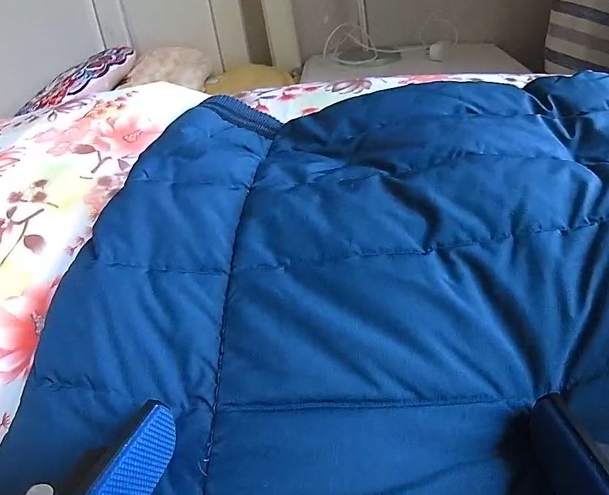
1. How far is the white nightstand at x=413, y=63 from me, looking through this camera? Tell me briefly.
Approximately 34.7 inches.
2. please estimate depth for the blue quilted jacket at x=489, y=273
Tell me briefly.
Estimated at 4.8 inches.
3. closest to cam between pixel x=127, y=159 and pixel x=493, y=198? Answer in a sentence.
Pixel x=493, y=198 is in front.
